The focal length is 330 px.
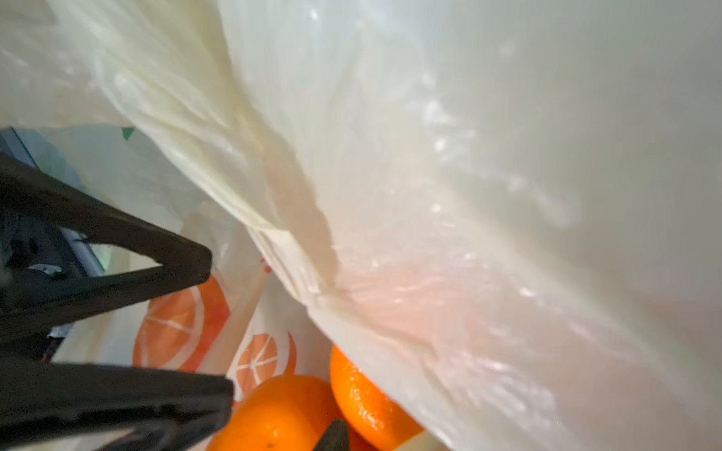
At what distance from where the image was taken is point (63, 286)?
0.120 meters

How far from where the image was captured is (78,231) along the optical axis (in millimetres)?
109

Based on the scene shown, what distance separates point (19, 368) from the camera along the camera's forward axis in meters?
0.070

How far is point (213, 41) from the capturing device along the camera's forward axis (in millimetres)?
84

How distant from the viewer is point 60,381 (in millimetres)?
72

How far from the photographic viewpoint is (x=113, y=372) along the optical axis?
0.078m

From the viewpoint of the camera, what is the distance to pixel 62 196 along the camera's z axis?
10.6cm

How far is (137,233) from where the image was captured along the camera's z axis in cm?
11.5
